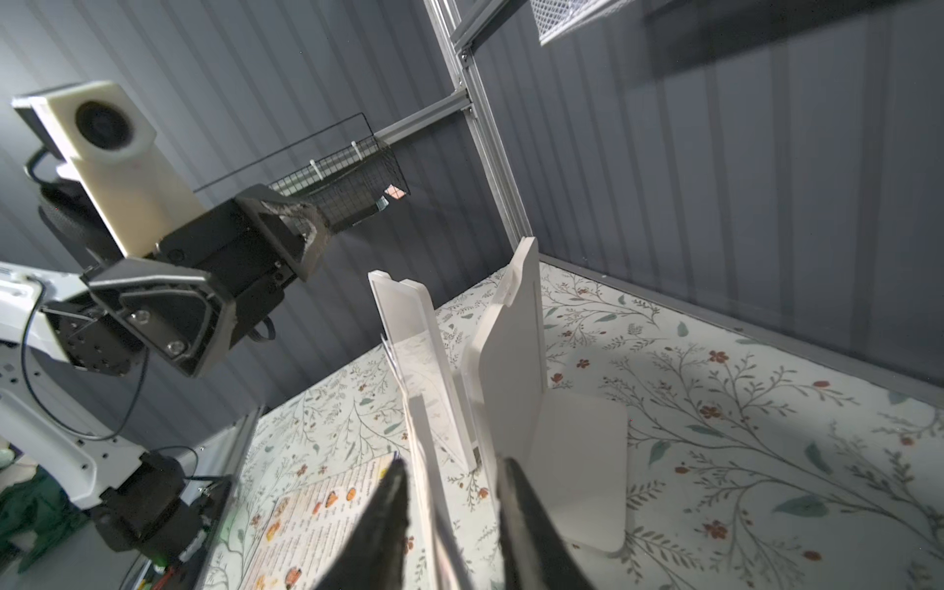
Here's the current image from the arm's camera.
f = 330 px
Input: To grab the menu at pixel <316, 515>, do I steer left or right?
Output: left
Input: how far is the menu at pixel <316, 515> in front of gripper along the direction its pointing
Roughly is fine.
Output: around 197 mm
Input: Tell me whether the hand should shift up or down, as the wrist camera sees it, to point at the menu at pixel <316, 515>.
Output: down
